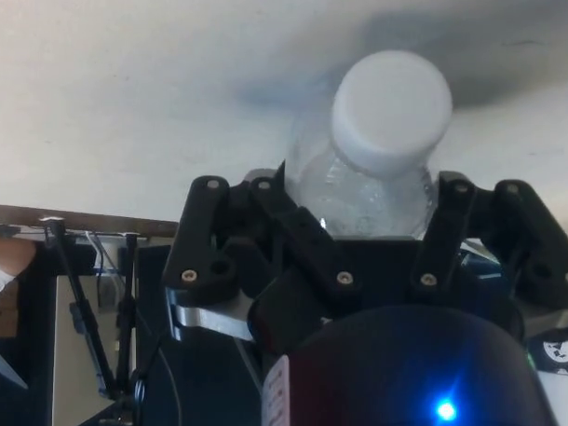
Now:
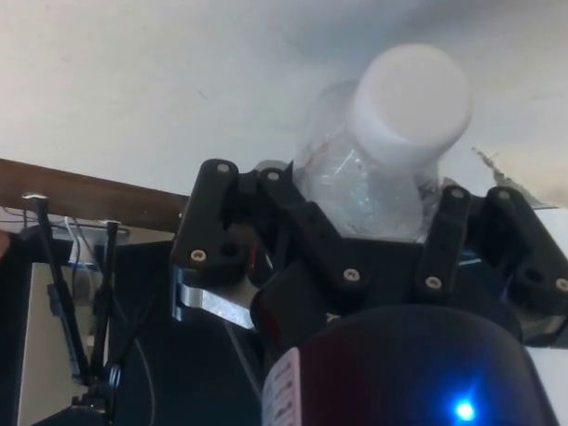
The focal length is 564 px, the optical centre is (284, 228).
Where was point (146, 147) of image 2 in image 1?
[147, 194]
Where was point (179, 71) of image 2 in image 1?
[164, 146]
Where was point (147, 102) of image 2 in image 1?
[139, 166]
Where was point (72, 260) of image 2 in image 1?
[97, 266]
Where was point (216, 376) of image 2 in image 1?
[243, 374]
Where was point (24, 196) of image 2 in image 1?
[41, 218]
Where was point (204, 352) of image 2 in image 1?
[230, 351]
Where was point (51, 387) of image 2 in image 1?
[82, 394]
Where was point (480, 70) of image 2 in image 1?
[469, 137]
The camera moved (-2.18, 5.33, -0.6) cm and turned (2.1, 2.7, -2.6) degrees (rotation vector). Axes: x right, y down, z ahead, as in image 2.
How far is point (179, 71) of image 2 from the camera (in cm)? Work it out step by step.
Match in image 1: (164, 146)
Lens distortion: small
With the camera's turn undone = (164, 146) rotated by (-2.1, -2.7, 2.6) degrees = (140, 160)
Disparity in y = 160 − 71 = 89 px
Pixels from centre = 160 − 228 = -68 px
Depth = (focal length × move down − pixels from centre × move ahead) ÷ disparity = (564 × 5.33 − (-68) × (-0.6)) ÷ 89 = (3006.12 − 40.8) ÷ 89 = 2965.32 ÷ 89 = 33.3 cm
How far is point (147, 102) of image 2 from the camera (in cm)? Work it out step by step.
Match in image 1: (139, 166)
Lens distortion: small
With the camera's turn undone = (139, 166) rotated by (-2.1, -2.7, 2.6) degrees = (113, 179)
Disparity in y = 179 − 102 = 77 px
Pixels from centre = 179 − 228 = -49 px
Depth = (focal length × move down − pixels from centre × move ahead) ÷ disparity = (564 × 5.33 − (-49) × (-0.6)) ÷ 77 = (3006.12 − 29.4) ÷ 77 = 2976.72 ÷ 77 = 38.7 cm
